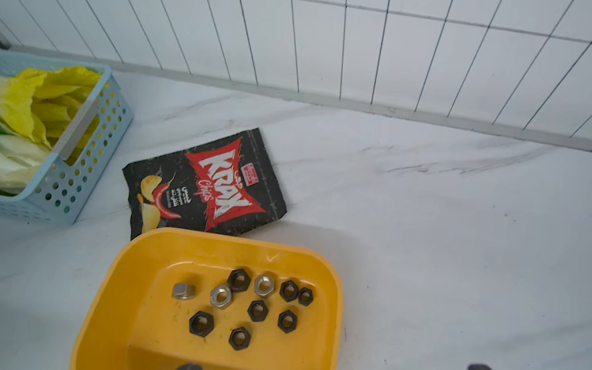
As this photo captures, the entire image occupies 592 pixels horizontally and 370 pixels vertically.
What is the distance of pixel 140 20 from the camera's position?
571 mm

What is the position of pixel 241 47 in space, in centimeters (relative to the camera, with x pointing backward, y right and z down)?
(-54.8, -8.8, -21.5)

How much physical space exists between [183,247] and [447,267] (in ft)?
1.075

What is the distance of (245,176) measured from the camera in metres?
0.455

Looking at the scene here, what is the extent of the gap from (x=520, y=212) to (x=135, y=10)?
2.192ft

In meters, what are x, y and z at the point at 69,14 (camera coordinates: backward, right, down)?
(-0.607, -0.387, -0.273)

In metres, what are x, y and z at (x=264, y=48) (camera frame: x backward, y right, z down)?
(-0.538, -0.049, -0.211)

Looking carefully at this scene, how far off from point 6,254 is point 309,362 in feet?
1.344

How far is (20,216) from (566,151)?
783 mm

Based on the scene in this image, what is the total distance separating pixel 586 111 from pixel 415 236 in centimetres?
34.1

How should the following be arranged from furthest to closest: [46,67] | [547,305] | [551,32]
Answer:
1. [46,67]
2. [551,32]
3. [547,305]

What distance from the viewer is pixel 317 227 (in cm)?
40.9

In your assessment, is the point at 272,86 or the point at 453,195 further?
the point at 272,86

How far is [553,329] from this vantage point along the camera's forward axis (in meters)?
0.311

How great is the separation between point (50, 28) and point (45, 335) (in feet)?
1.741

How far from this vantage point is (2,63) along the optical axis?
53.2 centimetres

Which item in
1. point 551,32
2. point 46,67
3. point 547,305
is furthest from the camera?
point 46,67

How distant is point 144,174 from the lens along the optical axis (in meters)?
0.469

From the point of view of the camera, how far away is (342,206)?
421 mm

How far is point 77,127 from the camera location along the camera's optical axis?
1.424ft

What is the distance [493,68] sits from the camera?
0.428 metres

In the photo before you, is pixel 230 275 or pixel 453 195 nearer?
pixel 230 275

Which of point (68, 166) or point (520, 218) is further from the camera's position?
point (68, 166)
